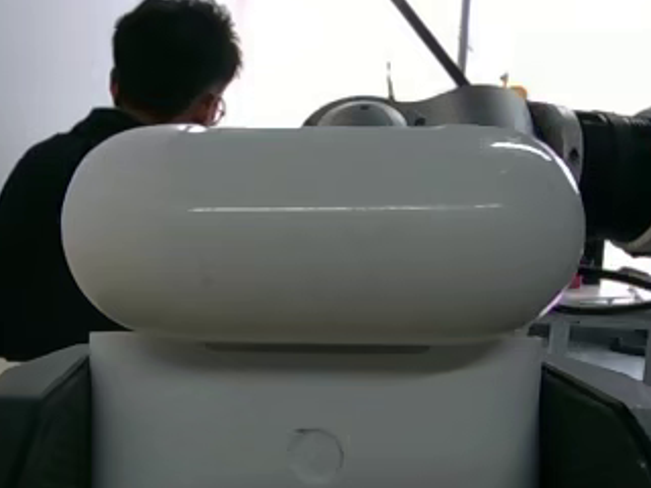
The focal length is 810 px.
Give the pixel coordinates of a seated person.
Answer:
(45,240)

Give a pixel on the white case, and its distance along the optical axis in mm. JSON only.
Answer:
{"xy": [316, 466], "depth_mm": 84}

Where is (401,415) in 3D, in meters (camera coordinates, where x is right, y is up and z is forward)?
(0.008, -0.018, 0.085)

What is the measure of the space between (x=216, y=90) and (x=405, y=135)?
3.358ft

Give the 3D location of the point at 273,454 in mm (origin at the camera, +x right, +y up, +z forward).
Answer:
(-6, -23, 84)

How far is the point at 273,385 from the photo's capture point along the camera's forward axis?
8.6cm

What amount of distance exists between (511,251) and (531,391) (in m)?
0.018

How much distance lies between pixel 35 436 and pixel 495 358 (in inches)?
1.88

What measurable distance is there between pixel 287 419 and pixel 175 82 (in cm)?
100.6

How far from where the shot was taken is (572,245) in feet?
0.274

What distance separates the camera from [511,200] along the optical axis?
82mm

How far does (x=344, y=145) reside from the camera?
0.278ft

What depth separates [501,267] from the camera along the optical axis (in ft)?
0.264

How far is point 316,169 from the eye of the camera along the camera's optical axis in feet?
0.272

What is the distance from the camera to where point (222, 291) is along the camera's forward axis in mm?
80

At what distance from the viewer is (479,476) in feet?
0.275
